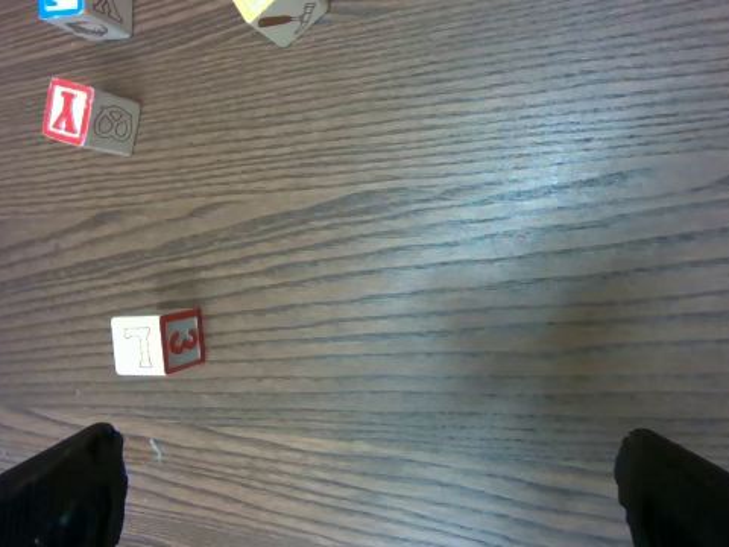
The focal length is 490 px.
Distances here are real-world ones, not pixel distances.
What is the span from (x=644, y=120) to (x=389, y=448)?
0.178 metres

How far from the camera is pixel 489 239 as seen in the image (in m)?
0.210

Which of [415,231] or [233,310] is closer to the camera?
[415,231]

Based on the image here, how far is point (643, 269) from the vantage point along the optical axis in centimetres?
18.9

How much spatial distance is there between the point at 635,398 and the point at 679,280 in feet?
0.164

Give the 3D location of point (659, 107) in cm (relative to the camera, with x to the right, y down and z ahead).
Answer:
(11.3, -6.4, 18.3)

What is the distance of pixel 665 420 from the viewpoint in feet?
0.622

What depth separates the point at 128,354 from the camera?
246 millimetres

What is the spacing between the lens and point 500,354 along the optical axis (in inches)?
8.32

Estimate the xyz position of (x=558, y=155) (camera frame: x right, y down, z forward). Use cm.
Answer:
(7.9, -4.8, 19.8)

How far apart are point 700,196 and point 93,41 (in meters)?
0.314

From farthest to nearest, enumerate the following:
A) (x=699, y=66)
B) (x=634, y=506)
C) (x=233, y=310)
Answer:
1. (x=233, y=310)
2. (x=699, y=66)
3. (x=634, y=506)

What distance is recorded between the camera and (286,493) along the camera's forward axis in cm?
25.5

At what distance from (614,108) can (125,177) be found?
24.9 centimetres

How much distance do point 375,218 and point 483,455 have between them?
117 mm

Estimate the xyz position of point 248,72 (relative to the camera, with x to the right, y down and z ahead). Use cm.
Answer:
(-5.8, -10.0, 24.7)

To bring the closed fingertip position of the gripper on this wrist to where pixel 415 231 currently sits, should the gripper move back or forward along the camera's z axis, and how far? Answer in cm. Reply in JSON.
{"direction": "forward", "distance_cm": 12.6}

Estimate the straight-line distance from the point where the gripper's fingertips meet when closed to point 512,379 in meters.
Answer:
0.131

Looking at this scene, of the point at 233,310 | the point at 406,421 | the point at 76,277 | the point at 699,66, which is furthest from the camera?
the point at 76,277

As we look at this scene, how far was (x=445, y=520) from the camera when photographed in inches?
8.86

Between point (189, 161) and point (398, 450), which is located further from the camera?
point (189, 161)

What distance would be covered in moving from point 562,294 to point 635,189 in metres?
0.050

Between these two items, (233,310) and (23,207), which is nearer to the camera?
(233,310)

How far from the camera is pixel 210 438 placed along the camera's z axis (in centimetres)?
27.0

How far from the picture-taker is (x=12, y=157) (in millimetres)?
310

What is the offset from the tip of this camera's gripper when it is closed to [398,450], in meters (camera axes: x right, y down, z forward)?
(0.013, 0.049, 0.136)

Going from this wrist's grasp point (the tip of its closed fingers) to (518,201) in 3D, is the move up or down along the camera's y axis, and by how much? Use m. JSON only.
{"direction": "up", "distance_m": 0.065}
